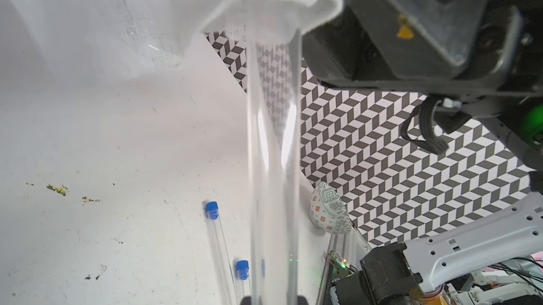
The blue cap @ [241, 267] — how far ahead of the fingertips along the approach axis?
about 169 mm

For the blue cap @ [241, 267], what's the left/right correction for the gripper?
left by 24 mm

